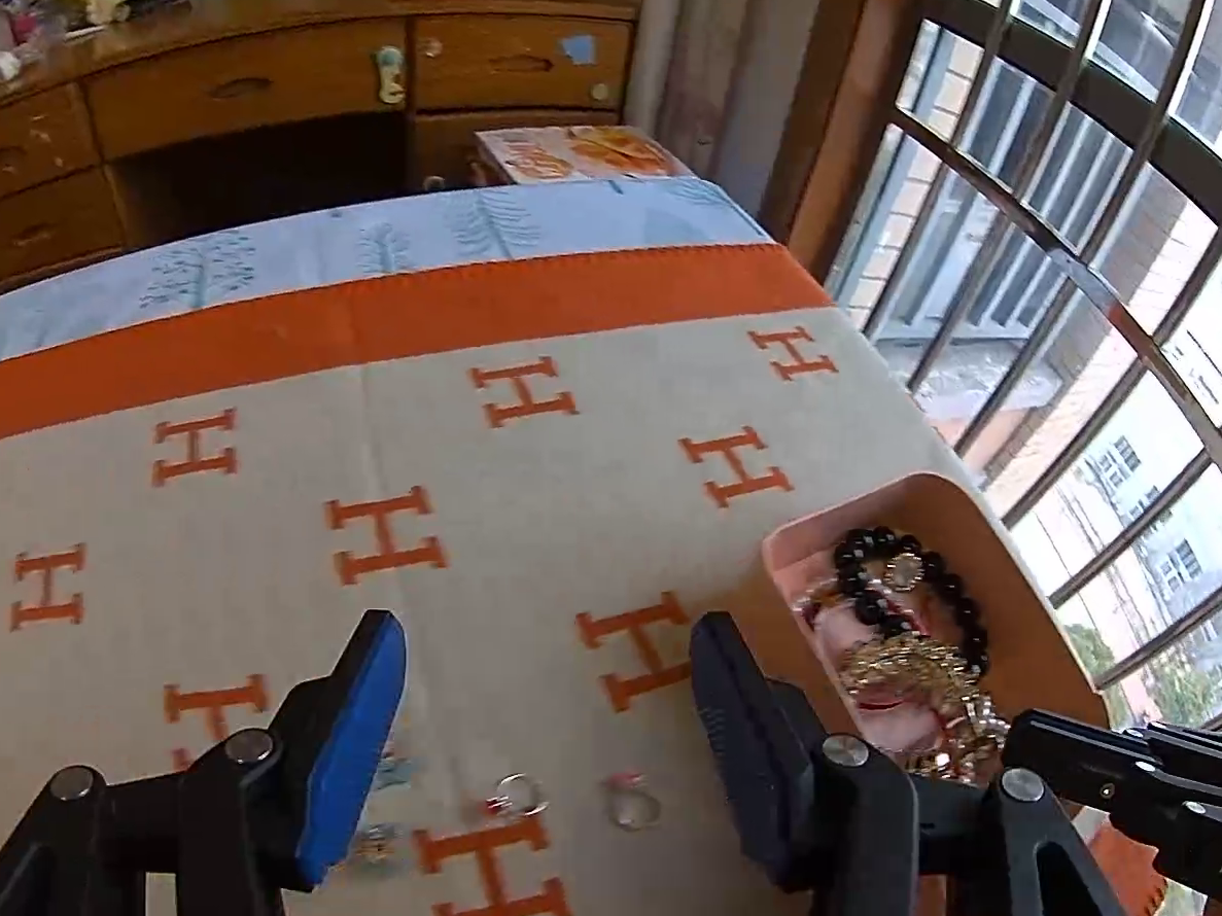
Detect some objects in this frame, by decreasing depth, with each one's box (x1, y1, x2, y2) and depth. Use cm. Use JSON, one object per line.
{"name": "cardboard box", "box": [477, 126, 691, 184], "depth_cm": 72.4}
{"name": "black bead bracelet", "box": [833, 526, 990, 675], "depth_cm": 26.6}
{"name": "silver ring", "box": [488, 773, 549, 817], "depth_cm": 20.9}
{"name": "silver ring", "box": [604, 774, 661, 832], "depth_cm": 20.8}
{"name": "gold bracelet", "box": [840, 634, 1009, 782], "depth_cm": 20.5}

